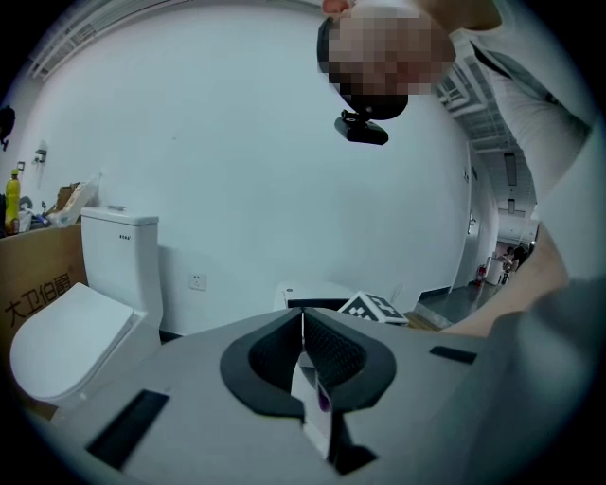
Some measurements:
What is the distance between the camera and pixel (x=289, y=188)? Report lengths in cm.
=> I'd estimate 56.7 cm.
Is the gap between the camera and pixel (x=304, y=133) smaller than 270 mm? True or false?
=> false
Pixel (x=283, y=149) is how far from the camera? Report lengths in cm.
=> I'd say 53.0 cm.
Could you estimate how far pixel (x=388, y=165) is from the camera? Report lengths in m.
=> Around 0.676 m.
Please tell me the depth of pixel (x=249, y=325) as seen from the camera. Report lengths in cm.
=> 7.8 cm.
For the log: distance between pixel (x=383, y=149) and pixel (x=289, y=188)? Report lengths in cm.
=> Close to 58.0 cm.
